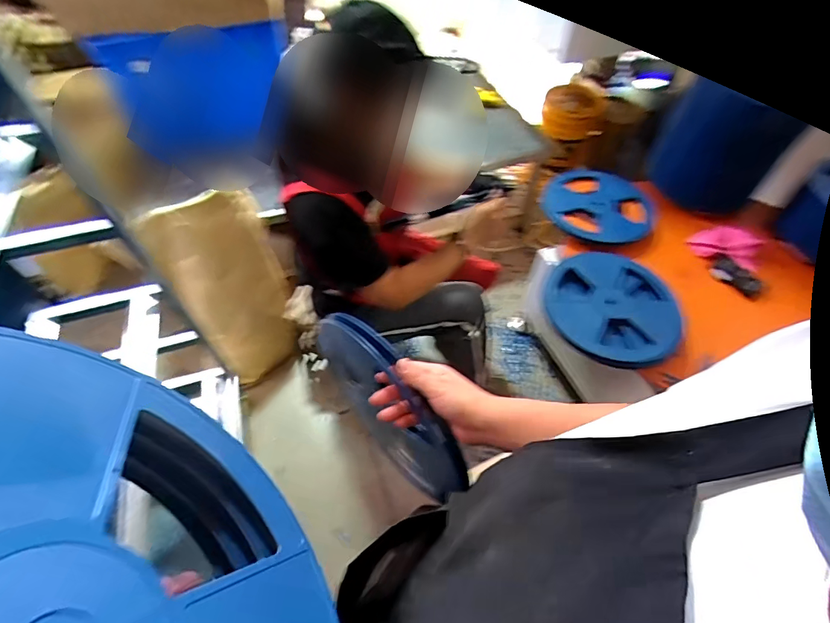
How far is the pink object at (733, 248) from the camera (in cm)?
117.0
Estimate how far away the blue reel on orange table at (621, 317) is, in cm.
100.7
